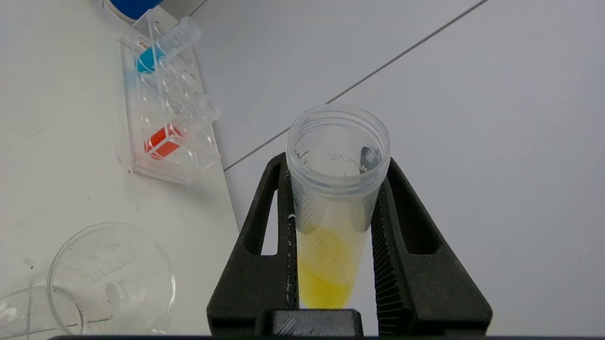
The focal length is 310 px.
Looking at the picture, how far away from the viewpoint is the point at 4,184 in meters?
0.254

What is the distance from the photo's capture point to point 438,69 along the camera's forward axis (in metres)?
0.406

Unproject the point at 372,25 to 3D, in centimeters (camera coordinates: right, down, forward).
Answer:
(10.3, -22.7, 46.7)

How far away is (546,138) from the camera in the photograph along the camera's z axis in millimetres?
333

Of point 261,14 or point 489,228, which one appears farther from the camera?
point 261,14

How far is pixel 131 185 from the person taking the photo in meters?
0.361

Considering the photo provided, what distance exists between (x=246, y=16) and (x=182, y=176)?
37.2 centimetres

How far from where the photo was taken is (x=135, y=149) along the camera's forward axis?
1.269 ft

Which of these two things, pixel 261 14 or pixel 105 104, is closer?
pixel 105 104

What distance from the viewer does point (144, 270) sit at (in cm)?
23.4

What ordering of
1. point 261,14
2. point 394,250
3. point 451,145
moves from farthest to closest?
point 261,14
point 451,145
point 394,250

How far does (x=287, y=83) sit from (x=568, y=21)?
1.225 ft

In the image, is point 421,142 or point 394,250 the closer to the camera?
point 394,250

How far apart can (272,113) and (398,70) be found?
8.42 inches

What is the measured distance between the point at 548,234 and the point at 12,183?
19.87 inches

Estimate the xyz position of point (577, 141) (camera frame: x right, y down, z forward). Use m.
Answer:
(0.285, -0.034, 0.319)

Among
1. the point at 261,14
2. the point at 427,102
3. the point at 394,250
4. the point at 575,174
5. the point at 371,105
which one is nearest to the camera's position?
the point at 394,250

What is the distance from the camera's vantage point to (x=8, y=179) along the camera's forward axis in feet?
0.845

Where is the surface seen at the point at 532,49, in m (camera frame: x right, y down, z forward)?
(0.265, -0.145, 0.355)

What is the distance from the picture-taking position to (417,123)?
1.330ft

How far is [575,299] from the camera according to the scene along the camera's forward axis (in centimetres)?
29.4

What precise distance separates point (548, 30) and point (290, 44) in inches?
14.33

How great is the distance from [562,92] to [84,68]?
56.3 centimetres
